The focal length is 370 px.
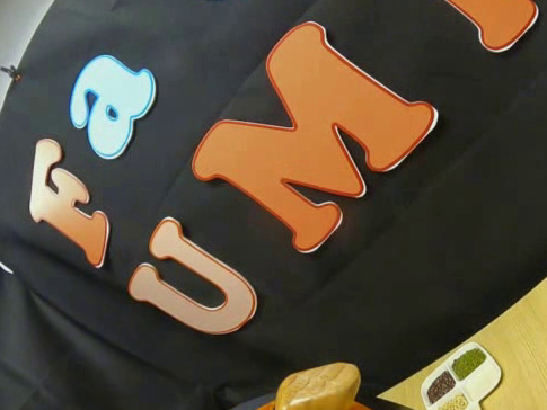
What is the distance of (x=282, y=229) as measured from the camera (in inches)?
24.99

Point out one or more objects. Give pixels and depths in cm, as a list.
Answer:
- spoon handle [315, 406]: 9.8 cm

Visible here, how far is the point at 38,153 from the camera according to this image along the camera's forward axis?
2.433ft

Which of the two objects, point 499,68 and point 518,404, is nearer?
point 518,404

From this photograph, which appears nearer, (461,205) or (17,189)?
(461,205)

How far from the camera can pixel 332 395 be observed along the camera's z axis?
10.0 cm

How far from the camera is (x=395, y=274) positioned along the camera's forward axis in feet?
2.01

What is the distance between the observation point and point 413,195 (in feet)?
1.84

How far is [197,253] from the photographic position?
69.4cm

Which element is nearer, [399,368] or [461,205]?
[461,205]

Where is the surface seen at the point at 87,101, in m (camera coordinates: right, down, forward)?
(-0.395, -0.254, 0.667)

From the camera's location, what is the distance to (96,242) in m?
0.76

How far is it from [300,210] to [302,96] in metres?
0.22

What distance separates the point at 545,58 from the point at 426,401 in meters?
0.72

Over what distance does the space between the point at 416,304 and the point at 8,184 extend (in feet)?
3.50

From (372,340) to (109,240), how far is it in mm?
621

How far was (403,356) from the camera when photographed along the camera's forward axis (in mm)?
672

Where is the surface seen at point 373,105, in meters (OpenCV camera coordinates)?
(0.152, -0.179, 0.530)
